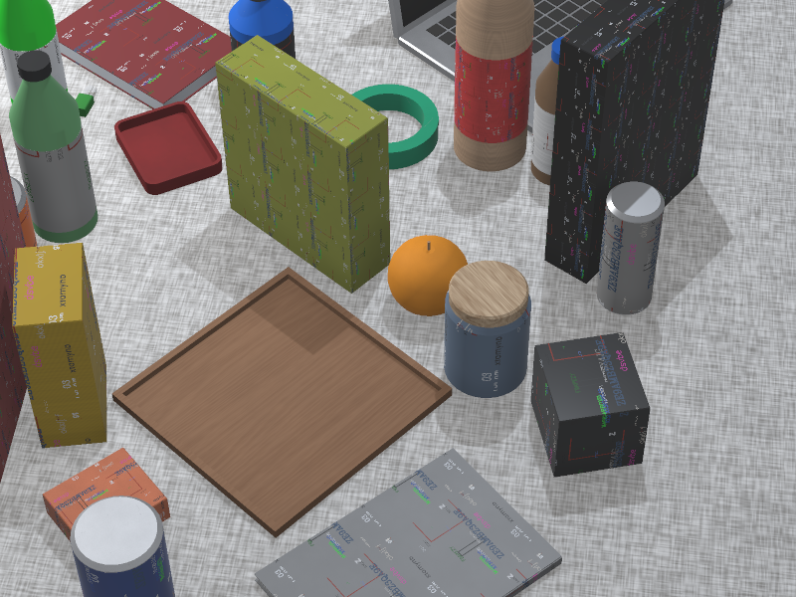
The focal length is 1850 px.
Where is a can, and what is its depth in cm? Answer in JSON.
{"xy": [630, 247], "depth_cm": 170.3}
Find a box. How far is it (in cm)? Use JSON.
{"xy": [305, 162], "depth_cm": 171.9}
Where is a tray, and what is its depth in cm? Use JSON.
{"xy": [168, 147], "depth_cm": 193.5}
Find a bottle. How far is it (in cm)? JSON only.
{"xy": [52, 153], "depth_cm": 175.9}
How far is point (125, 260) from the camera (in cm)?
183.1
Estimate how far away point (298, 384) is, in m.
1.719
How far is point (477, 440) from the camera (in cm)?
167.8
